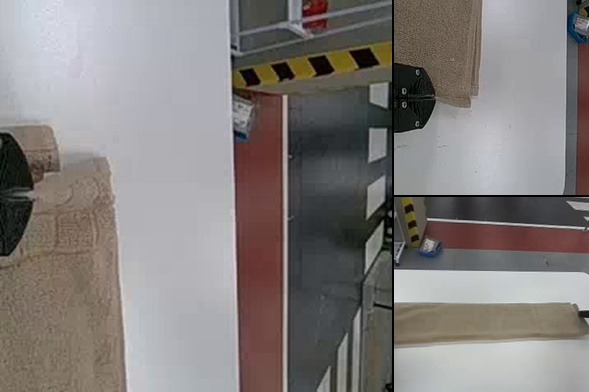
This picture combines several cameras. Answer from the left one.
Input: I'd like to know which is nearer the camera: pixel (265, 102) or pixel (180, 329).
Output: pixel (180, 329)
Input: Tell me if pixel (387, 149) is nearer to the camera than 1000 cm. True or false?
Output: true
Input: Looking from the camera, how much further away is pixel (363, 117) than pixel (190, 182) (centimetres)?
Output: 529.3 cm
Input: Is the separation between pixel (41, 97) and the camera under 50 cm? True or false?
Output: true
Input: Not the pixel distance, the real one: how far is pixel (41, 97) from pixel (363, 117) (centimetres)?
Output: 614.2 cm
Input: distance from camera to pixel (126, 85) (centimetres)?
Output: 29.3 cm
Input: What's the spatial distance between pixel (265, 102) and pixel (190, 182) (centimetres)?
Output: 235.3 cm
